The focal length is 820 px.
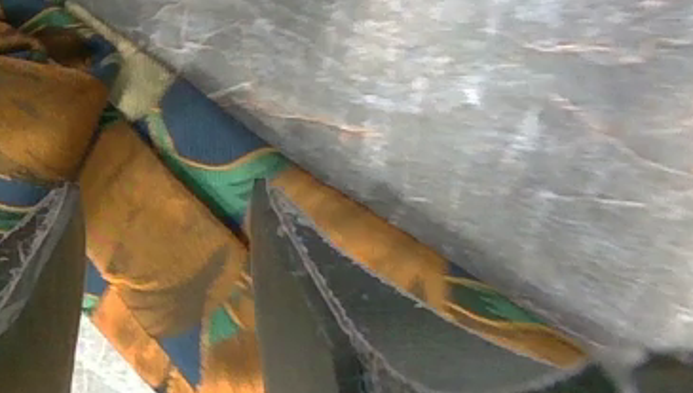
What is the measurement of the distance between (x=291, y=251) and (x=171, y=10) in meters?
0.101

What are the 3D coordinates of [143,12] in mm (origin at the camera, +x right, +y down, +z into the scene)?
(-49, -45, 193)

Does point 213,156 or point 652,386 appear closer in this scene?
point 652,386

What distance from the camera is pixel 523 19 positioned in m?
0.169

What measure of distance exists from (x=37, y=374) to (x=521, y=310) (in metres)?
0.110

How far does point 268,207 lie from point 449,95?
0.060m

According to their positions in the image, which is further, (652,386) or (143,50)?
(143,50)

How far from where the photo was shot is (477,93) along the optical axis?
17.4 centimetres

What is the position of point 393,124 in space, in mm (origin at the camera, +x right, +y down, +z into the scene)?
(9, -16, 180)

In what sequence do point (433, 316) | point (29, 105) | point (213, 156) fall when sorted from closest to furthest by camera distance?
point (433, 316) < point (29, 105) < point (213, 156)

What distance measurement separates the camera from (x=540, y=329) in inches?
6.92

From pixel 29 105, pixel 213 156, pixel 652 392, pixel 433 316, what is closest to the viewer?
pixel 652 392

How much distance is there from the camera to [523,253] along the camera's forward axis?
177 millimetres

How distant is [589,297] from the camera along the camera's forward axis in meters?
0.175

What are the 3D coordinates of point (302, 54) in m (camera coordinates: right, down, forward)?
(-0.010, -0.032, 0.183)

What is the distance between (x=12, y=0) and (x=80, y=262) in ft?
0.287

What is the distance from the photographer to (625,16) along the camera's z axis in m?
0.164

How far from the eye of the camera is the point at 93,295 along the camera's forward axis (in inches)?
7.93

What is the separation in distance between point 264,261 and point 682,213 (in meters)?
0.085

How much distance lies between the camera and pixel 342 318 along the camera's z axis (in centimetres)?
9.1

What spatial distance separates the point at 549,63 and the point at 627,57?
0.013 metres

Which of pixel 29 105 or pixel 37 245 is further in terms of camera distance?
pixel 29 105

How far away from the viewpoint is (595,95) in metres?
0.168
